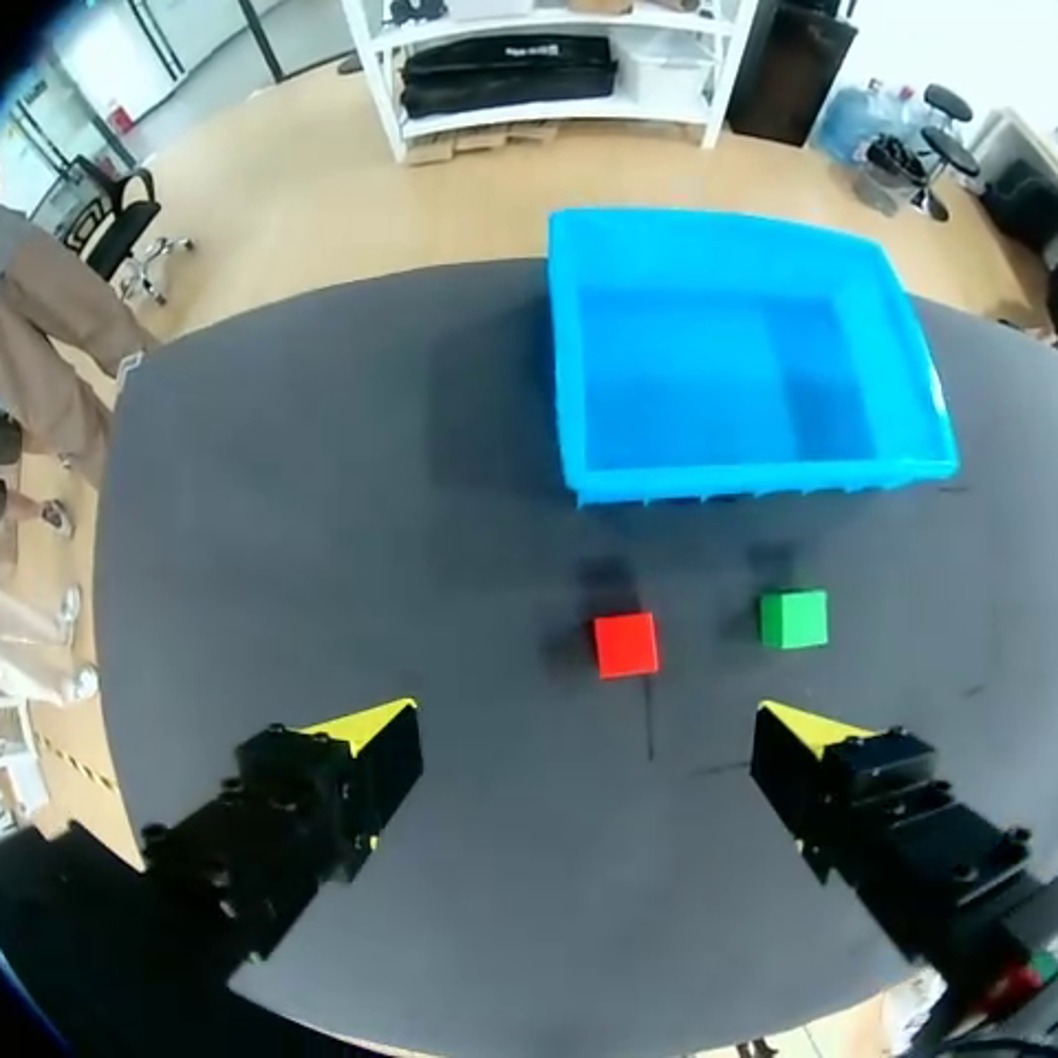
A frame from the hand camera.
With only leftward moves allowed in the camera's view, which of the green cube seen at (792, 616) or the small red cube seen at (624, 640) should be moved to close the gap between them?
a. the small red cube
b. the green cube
b
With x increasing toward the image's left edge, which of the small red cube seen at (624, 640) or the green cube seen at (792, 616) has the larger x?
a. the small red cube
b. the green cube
a
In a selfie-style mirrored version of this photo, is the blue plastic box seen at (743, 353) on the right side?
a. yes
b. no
b
